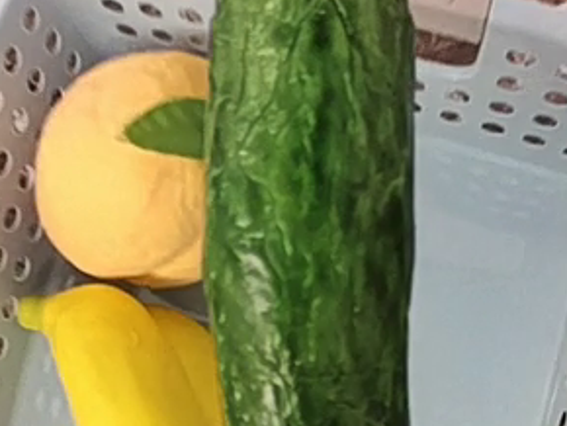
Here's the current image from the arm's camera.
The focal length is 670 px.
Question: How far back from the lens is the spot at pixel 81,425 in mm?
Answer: 174 mm

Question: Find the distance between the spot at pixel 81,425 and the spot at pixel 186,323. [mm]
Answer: 45 mm

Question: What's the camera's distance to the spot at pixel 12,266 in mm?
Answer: 222 mm

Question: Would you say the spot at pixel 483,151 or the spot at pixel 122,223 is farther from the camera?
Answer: the spot at pixel 483,151

